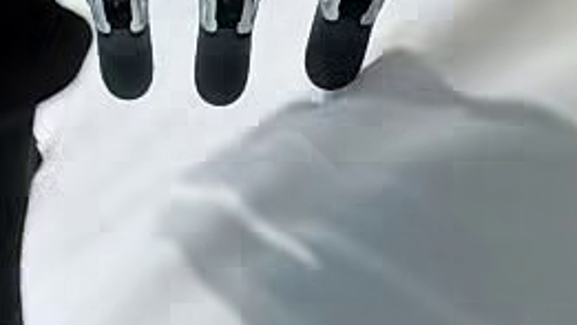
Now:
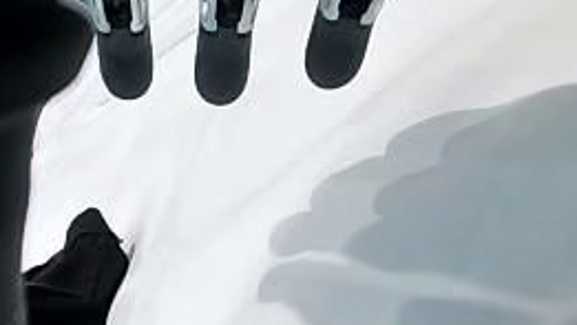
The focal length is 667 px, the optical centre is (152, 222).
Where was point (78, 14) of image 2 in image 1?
on the gripper
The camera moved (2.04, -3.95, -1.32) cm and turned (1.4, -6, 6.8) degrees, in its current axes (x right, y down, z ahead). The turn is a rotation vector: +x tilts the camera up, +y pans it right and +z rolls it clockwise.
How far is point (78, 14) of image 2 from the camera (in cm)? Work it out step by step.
Match in image 1: it moves with the camera, so can't triangulate
Depth by eye ≈ 6.4 cm
